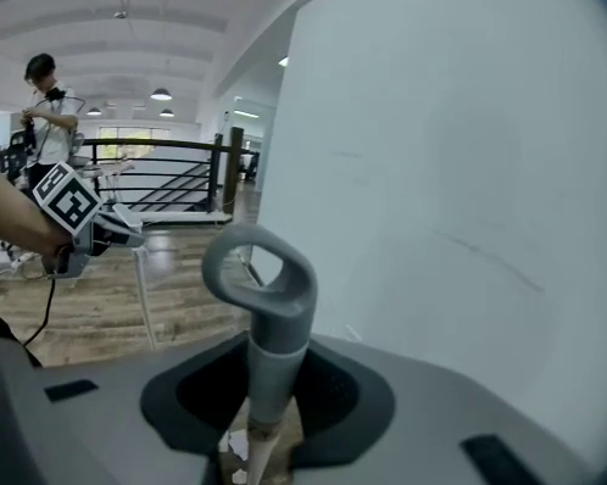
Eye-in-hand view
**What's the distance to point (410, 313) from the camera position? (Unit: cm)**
roughly 51.3 centimeters

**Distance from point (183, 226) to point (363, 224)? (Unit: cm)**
roughly 217.0 centimeters

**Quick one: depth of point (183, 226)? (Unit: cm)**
roughly 198.4 centimeters

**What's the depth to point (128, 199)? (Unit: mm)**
roughly 1585 millimeters

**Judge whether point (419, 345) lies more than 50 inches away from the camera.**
no

